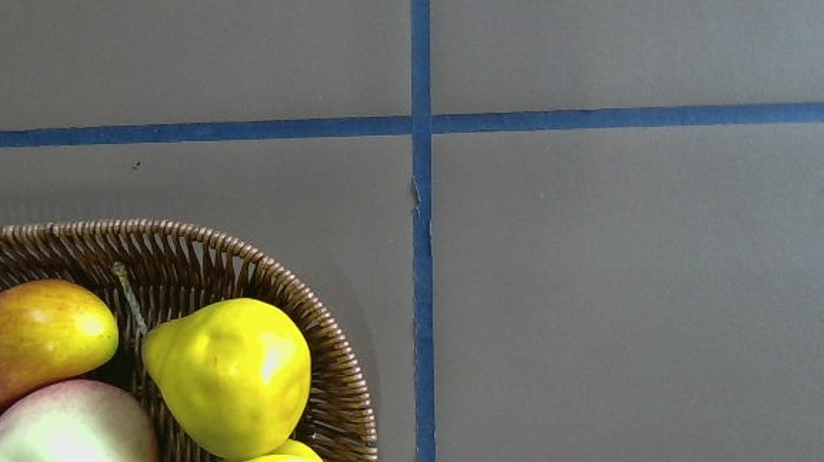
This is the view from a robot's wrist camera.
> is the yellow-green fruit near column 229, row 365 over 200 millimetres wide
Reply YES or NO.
NO
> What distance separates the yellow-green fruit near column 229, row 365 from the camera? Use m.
0.285 metres
